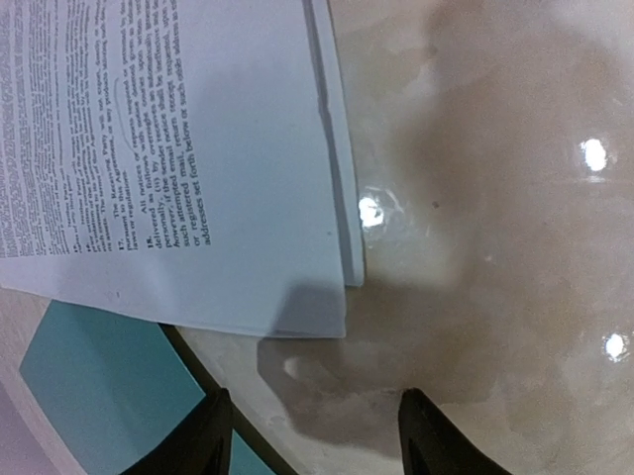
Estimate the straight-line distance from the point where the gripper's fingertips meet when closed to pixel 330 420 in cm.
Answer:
1.8

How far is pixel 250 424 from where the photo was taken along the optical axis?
0.392 feet

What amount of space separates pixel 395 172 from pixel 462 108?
0.074 feet

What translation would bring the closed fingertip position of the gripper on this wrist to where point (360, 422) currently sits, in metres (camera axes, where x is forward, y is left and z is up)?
(0.009, -0.015, -0.011)

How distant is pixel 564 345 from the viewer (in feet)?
0.239

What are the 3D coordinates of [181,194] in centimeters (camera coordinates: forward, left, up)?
(10.0, 4.2, 1.2)

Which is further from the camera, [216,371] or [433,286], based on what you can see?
[216,371]

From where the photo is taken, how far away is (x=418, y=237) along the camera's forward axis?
0.264ft

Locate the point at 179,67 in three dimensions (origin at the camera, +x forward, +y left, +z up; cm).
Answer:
(8.9, 4.1, 5.1)

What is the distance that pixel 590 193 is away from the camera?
0.205ft

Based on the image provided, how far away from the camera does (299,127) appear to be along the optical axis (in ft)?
0.271

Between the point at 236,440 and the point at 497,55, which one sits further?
the point at 236,440

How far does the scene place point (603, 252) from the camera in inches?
2.52

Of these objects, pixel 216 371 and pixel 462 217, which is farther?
pixel 216 371

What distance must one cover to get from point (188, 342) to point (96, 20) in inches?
5.30

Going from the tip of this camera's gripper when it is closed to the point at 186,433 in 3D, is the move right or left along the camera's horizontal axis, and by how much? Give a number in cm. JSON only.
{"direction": "left", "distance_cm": 3.0}

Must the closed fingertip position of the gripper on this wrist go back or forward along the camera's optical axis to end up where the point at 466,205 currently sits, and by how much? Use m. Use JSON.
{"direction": "back", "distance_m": 0.018}

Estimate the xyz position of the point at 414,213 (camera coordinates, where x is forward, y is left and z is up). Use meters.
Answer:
(0.079, -0.024, 0.005)

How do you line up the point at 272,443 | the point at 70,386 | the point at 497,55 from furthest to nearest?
the point at 70,386, the point at 272,443, the point at 497,55

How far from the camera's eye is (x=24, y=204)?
14.5cm

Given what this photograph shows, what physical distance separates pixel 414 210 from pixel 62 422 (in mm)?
360

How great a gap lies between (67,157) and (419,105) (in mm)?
141

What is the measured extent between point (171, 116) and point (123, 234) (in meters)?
0.051

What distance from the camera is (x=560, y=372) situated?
0.075m

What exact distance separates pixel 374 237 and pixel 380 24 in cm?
5.3

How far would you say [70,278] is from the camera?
140 mm

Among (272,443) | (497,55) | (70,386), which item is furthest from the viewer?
(70,386)
